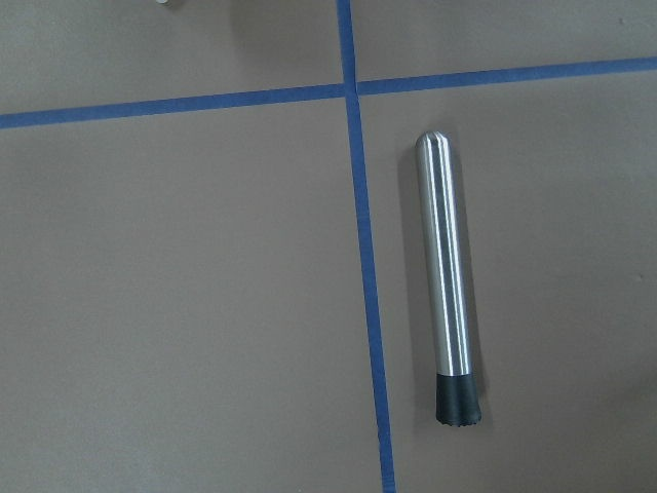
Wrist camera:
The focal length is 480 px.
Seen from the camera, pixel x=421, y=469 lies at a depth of 36.2 centimetres.
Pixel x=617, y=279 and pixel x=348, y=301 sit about 20.5 centimetres from each other.
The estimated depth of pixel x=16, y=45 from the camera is 33.7 centimetres.
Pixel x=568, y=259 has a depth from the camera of 35.9 centimetres.
